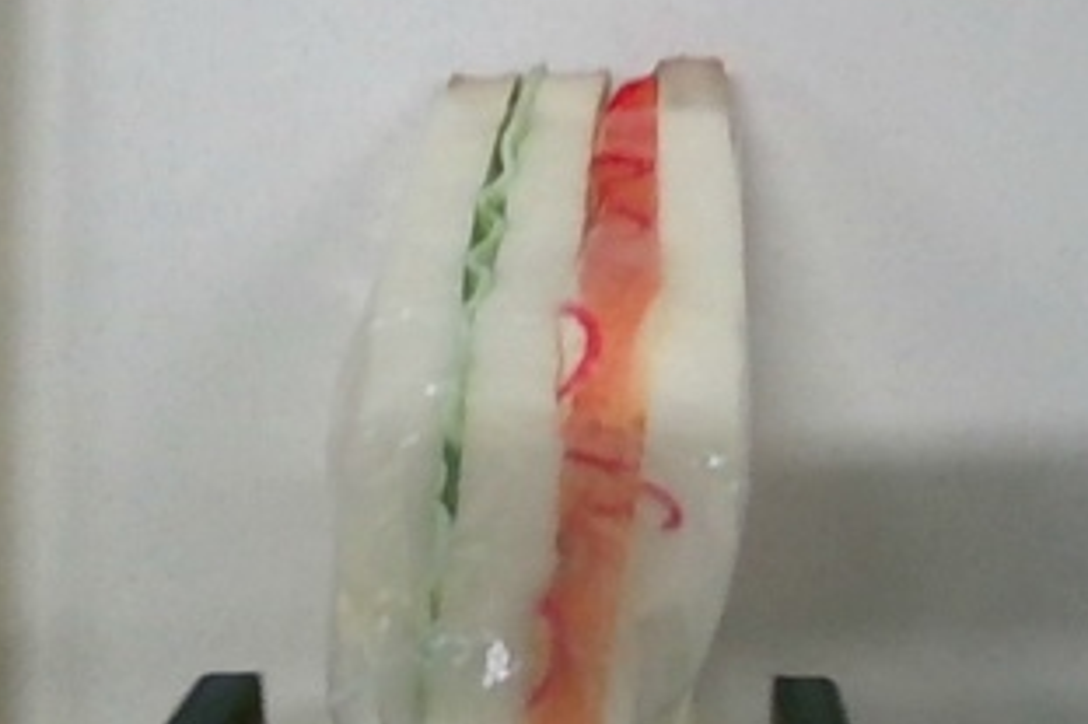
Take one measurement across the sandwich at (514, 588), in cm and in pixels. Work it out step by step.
Real size ~ 4.6 cm
Opposite edges: (334, 580), (726, 598)
Size in the image = sqrt((726 - 334)**2 + (598 - 580)**2) = 392 px
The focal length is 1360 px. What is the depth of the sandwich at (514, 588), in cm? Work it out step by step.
Distance from the camera = focal length * real size / size in the image = 1360 * 4.6 / 392 = 16.0 cm
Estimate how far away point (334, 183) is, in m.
0.23
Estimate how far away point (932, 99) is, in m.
0.23
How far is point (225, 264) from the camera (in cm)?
22.8
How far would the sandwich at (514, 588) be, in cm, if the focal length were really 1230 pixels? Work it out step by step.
Distance from the camera = focal length * real size / size in the image = 1230 * 4.6 / 392 = 14.4 cm
